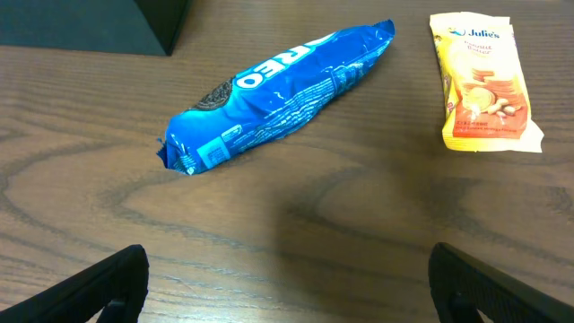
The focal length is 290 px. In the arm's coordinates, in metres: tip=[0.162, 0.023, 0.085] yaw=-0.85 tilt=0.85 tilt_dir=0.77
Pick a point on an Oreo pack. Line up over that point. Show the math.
Oreo pack: pixel (279, 90)
Going straight down, the gripper lands at: (293, 278)
Gap right in the image: about -0.007 m
Gap up in the image: about 0.115 m
Image right, in the arm's axes = (cos(yaw), sin(yaw)) = (cos(-0.85), sin(-0.85)) = (0.660, -0.751)
Image up, in the arm's axes = (-sin(yaw), cos(yaw)) = (0.751, 0.660)
Move = gap right * image right + gap up * image up = -0.007 * (0.660, -0.751) + 0.115 * (0.751, 0.660) = (0.082, 0.081) m
Target = tip + move = (0.162, 0.023) + (0.082, 0.081) = (0.244, 0.104) m
Length of the move = sqrt(0.082^2 + 0.081^2) = 0.115 m
Lined up to begin with (within 0.02 m)? 0.115 >= 0.02, so no
